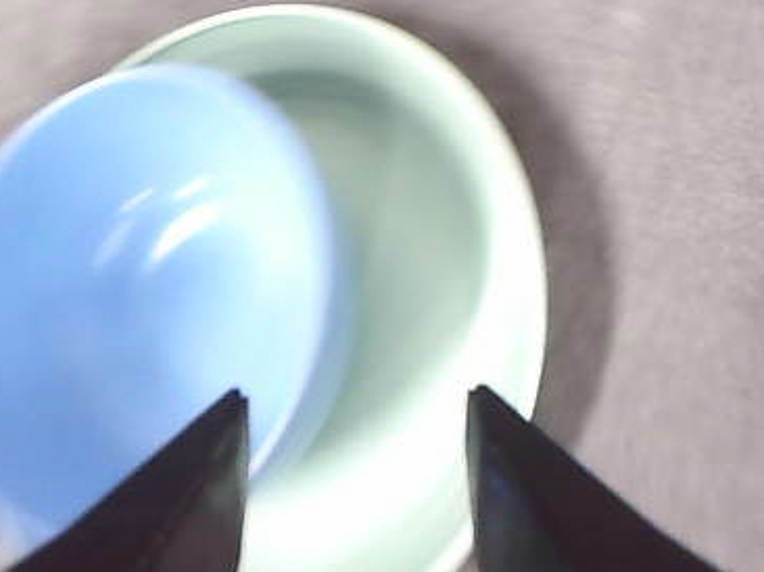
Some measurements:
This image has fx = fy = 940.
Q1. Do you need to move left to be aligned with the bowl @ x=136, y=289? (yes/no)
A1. yes

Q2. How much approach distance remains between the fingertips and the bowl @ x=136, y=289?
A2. 17.2 cm

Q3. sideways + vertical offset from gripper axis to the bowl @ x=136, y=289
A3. left by 7.1 cm; down by 6.9 cm

